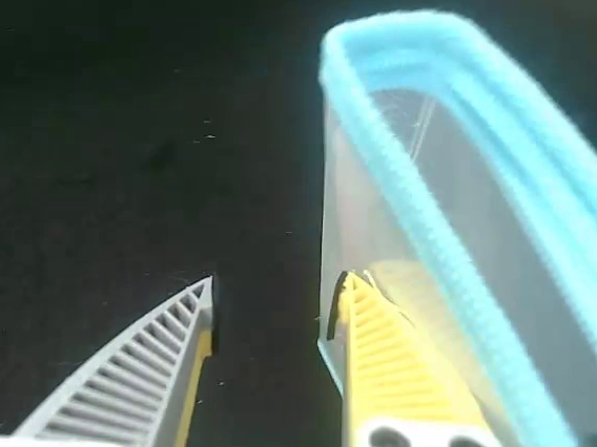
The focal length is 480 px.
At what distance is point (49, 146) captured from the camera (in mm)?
303

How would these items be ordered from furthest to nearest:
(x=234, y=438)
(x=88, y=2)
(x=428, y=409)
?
(x=88, y=2) → (x=234, y=438) → (x=428, y=409)

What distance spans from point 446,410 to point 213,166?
0.819 ft

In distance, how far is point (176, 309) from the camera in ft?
0.401

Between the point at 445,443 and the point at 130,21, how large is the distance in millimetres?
369

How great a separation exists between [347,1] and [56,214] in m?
0.279

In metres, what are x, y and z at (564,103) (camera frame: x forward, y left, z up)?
(0.374, -0.201, 0.091)

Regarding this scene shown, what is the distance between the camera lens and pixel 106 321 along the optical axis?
0.261 meters

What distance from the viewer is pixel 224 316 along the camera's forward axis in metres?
0.271

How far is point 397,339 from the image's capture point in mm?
108

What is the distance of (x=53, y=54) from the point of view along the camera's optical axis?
33.4cm

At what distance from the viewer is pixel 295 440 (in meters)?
0.249

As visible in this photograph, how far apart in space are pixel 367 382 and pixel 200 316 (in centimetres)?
4.7

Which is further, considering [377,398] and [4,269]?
[4,269]

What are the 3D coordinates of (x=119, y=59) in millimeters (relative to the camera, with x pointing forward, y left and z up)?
(340, 129, 119)

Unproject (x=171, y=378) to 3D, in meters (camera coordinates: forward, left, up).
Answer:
(0.098, 0.026, -0.032)

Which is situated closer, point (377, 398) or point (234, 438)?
point (377, 398)

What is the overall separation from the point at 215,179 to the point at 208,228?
0.035 metres

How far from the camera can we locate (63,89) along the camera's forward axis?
12.71 inches

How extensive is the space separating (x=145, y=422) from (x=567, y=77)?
16.22 inches

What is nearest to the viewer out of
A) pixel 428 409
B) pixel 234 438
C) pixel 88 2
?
pixel 428 409

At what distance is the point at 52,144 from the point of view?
0.304 meters

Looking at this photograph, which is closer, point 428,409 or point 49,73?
point 428,409
